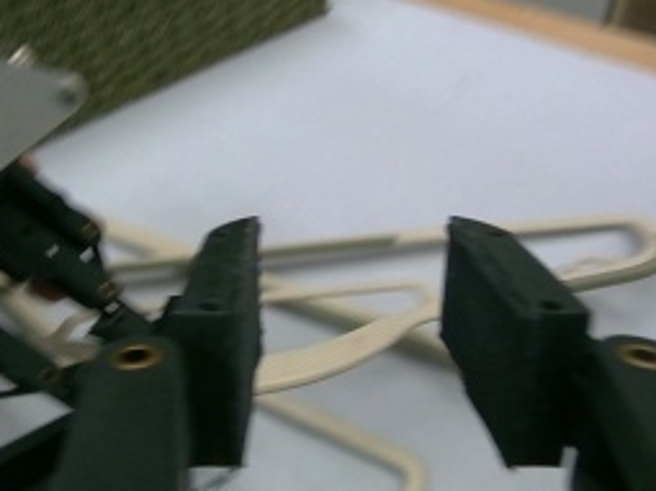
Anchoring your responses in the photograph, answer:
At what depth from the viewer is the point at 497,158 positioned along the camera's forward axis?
0.347 metres

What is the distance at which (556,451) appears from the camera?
78 mm

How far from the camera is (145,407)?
0.062m

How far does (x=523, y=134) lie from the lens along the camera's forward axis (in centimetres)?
36.2

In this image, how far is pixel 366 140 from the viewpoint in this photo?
0.368 metres

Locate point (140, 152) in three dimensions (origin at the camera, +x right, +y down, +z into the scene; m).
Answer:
(-0.128, -0.063, 0.372)

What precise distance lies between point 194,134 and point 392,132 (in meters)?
0.136

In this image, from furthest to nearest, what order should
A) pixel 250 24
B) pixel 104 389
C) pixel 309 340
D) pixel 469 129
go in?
pixel 250 24 > pixel 469 129 > pixel 309 340 > pixel 104 389

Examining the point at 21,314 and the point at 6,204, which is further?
the point at 21,314

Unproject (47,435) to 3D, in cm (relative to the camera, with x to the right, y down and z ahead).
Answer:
(-3.4, 2.3, 6.6)

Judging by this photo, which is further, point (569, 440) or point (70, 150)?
point (70, 150)

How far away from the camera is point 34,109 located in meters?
0.131

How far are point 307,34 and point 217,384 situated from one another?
0.454 metres

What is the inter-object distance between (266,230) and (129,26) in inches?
7.71

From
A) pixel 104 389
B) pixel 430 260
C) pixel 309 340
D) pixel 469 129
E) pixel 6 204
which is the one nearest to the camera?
pixel 104 389

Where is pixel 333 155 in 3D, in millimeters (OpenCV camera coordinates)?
(3, -58, 359)

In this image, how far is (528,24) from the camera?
512 millimetres

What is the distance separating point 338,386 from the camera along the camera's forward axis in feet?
0.795

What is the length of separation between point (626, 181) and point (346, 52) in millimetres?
238

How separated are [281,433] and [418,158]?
0.195 metres

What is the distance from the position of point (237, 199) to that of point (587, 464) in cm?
28.2

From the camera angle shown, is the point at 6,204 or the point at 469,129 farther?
the point at 469,129

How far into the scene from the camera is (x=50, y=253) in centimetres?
18.7
